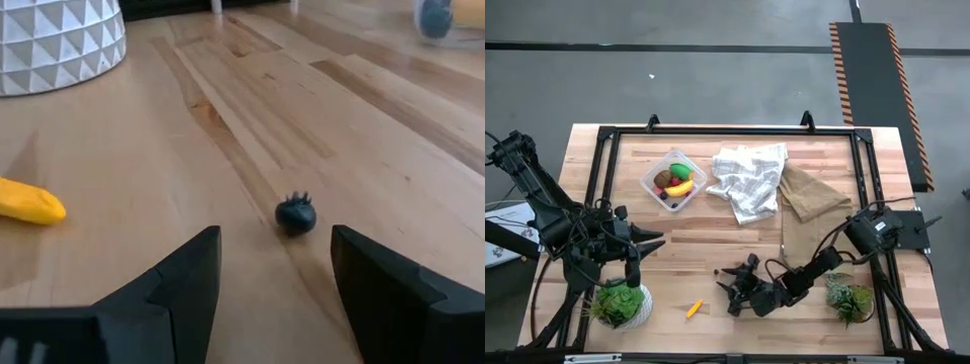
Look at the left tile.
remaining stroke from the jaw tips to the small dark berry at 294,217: 0.7 cm
